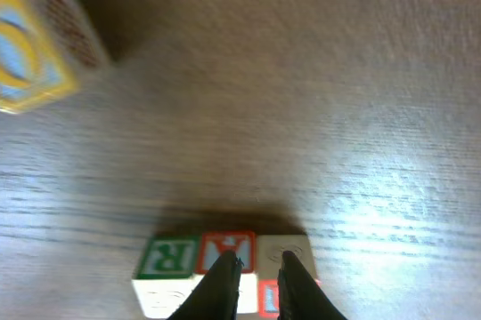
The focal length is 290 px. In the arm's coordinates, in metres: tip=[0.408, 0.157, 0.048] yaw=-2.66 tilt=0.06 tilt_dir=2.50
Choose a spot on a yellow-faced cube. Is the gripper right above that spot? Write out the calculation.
Yellow-faced cube: pixel (40, 54)
Going straight down, the gripper lands at: (254, 174)
Gap right in the image: about -0.068 m
Gap up in the image: about 0.062 m
Image right, in the arm's axes = (cos(yaw), sin(yaw)) = (cos(-2.66), sin(-2.66)) = (-0.886, -0.463)
Image up, in the arm's axes = (-sin(yaw), cos(yaw)) = (0.463, -0.886)
Move = gap right * image right + gap up * image up = -0.068 * (-0.886, -0.463) + 0.062 * (0.463, -0.886) = (0.089, -0.023) m
Goal = tip + move = (0.408, 0.157) + (0.089, -0.023) = (0.497, 0.134) m
Distance to move = sqrt(0.089^2 + (-0.023)^2) = 0.092 m
Lined up (within 0.02 m)? 0.092 >= 0.02, so no
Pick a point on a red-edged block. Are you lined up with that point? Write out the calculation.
Red-edged block: pixel (234, 240)
Going straight down, the gripper lands at: (254, 174)
Gap right in the image: about -0.011 m
Gap up in the image: about -0.036 m
Image right, in the arm's axes = (cos(yaw), sin(yaw)) = (cos(-2.66), sin(-2.66)) = (-0.886, -0.463)
Image up, in the arm's axes = (-sin(yaw), cos(yaw)) = (0.463, -0.886)
Move = gap right * image right + gap up * image up = -0.011 * (-0.886, -0.463) + (-0.036) * (0.463, -0.886) = (-0.007, 0.037) m
Goal = tip + move = (0.408, 0.157) + (-0.007, 0.037) = (0.401, 0.194) m
Distance to move = sqrt((-0.007)^2 + 0.037^2) = 0.038 m
Lined up (within 0.02 m)? 0.038 >= 0.02, so no
